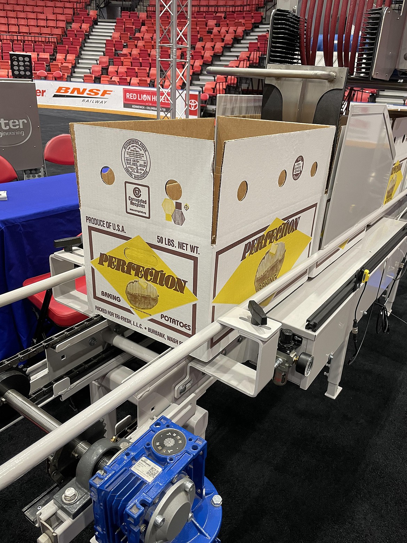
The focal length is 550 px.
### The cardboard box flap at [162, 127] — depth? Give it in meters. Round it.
Looks like 1.19 m.

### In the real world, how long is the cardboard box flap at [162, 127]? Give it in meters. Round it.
Approximately 0.32 m.

